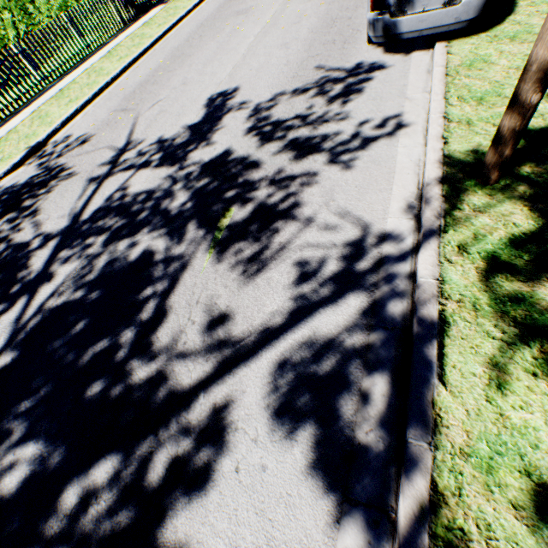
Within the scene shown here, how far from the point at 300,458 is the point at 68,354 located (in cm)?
286

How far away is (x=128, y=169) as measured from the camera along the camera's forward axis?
5.25 meters

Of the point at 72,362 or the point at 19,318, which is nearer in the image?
the point at 72,362

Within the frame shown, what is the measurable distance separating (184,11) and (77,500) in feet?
49.5

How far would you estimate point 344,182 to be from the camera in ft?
12.0

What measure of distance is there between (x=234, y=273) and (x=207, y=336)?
80 centimetres

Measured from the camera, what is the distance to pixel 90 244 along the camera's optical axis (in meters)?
4.24

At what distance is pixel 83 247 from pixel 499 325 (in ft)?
17.2

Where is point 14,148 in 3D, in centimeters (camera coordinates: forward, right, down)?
(711, -674, -325)

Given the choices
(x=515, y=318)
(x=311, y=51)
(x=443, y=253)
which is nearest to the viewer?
(x=515, y=318)

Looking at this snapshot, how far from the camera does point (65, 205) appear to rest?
5.09 m

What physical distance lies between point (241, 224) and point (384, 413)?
2.68 meters

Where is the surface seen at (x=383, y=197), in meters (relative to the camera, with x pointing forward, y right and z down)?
(3.37, 1.34, -0.94)

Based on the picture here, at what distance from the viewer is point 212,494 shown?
84.4 inches

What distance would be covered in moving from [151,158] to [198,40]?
20.3ft

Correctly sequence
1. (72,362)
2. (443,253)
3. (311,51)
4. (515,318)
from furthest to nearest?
(311,51)
(72,362)
(443,253)
(515,318)

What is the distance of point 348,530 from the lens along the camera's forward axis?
6.10ft

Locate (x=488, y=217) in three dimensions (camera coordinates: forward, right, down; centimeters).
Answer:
(274, 214, -56)

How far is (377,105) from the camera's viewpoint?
4438 mm

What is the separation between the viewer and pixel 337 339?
2566 mm

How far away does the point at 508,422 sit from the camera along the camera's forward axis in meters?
1.87

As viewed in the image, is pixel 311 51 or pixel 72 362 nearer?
pixel 72 362

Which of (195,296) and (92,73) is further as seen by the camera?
(92,73)
